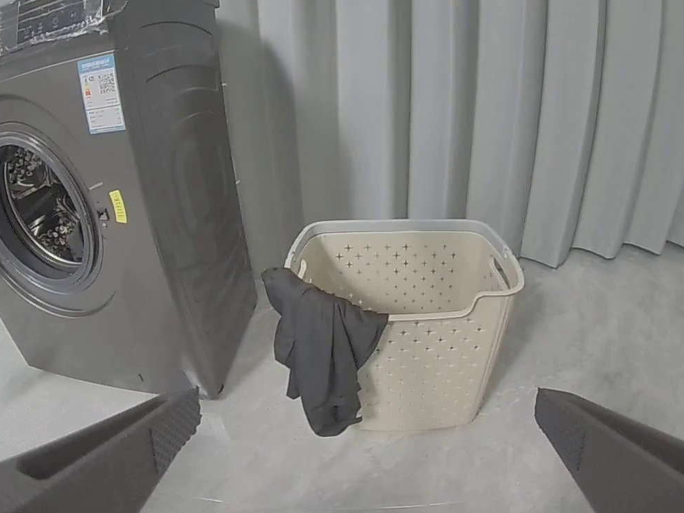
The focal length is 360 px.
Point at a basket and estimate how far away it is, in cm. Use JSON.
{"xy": [449, 280], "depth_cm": 76.9}
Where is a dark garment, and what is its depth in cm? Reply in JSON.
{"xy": [328, 336], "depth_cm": 49.3}
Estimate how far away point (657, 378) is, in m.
0.68
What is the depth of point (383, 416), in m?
0.63
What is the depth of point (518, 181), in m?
1.02
